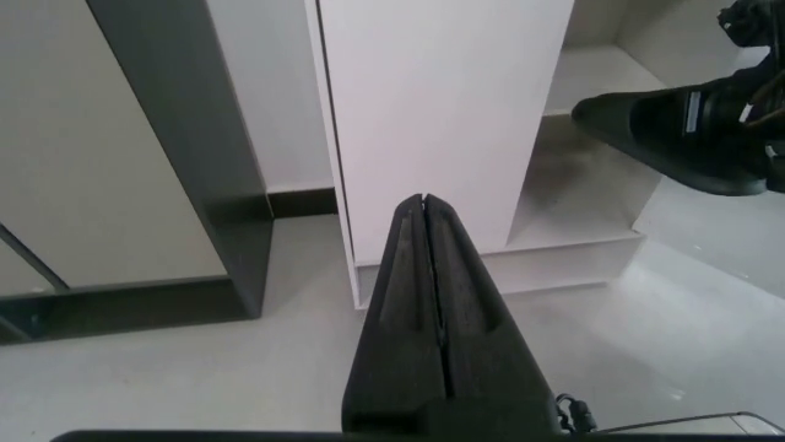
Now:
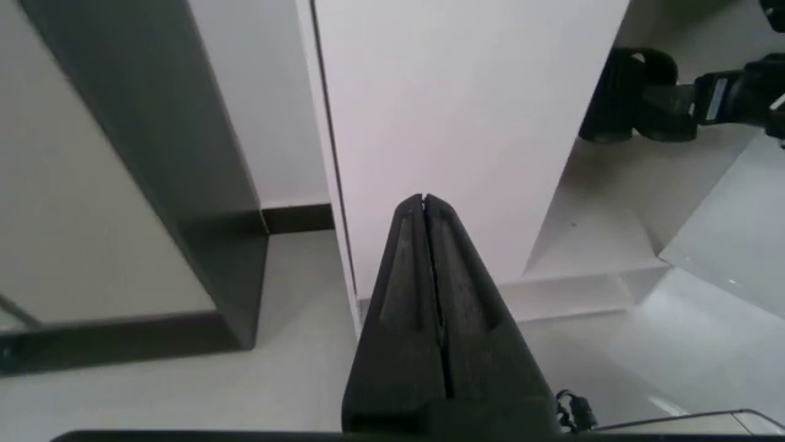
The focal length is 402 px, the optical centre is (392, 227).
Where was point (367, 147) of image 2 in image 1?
[362, 117]
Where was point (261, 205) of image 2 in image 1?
[267, 189]
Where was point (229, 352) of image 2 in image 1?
[238, 322]
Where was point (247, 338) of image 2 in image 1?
[254, 308]
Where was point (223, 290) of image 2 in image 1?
[234, 258]
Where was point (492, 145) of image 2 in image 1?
[471, 116]
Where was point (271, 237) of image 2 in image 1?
[276, 221]
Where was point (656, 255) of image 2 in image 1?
[630, 228]
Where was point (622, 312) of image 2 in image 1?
[603, 285]
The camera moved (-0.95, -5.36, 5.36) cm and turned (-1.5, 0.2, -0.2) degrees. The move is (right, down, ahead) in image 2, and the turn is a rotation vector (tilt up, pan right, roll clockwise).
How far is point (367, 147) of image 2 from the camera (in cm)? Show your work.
Same point in image 1: (362, 117)
Lens distortion: small
Corrected for the turn = (362, 117) rotated by (1.5, -0.2, 0.2) degrees = (361, 105)
Parallax in y = 105 - 147 = -42 px
Pixels from centre = 105 - 227 = -122 px
Depth = (focal length * move down - pixels from centre * move ahead) / parallax = (402 * (-5.36) - (-122) * 5.36) / (-42) = (-2154.72 - (-653.92)) / (-42) = -1500.8 / (-42) = 35.7 cm
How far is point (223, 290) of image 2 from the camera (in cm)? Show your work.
Same point in image 1: (234, 258)
Lens distortion: small
Corrected for the turn = (234, 258) rotated by (1.5, -0.2, 0.2) degrees = (233, 247)
Parallax in y = 247 - 290 = -43 px
Pixels from centre = 247 - 227 = 20 px
Depth = (focal length * move down - pixels from centre * move ahead) / parallax = (402 * (-5.36) - 20 * 5.36) / (-43) = (-2154.72 - 107.2) / (-43) = -2261.92 / (-43) = 52.6 cm
